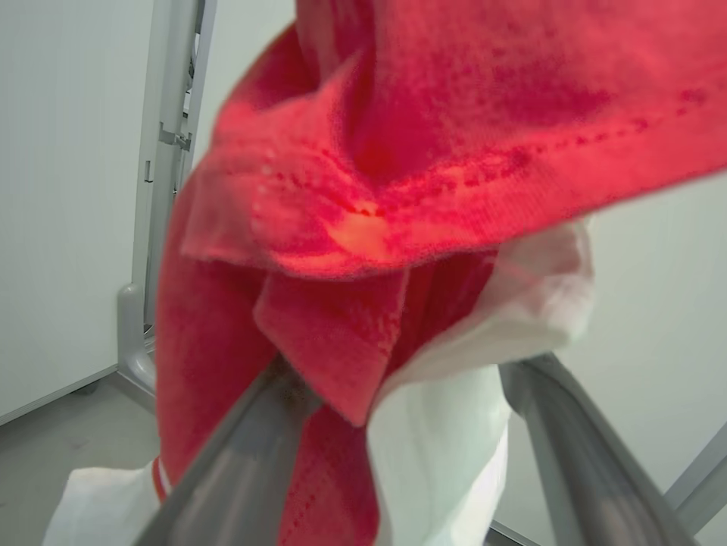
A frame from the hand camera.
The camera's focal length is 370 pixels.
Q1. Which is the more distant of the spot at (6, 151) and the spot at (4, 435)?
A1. the spot at (4, 435)

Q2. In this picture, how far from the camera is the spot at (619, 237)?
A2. 18.1 inches

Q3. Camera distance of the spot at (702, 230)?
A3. 16.5 inches

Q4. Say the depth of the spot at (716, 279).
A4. 16.7 inches

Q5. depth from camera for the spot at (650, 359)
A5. 18.8 inches

